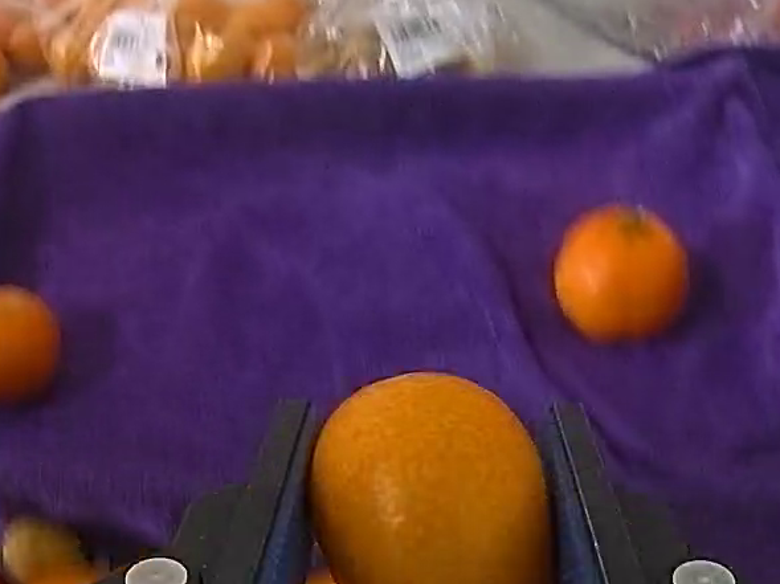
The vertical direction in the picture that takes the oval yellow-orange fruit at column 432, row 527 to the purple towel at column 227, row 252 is up.
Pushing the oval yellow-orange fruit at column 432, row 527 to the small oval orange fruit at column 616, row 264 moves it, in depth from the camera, farther
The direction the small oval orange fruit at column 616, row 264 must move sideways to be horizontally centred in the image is left.
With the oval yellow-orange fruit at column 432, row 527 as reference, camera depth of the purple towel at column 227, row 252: farther.
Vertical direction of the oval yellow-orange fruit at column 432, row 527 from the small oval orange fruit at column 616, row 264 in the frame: down
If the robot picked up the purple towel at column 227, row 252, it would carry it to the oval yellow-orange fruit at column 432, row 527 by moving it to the right in the frame.
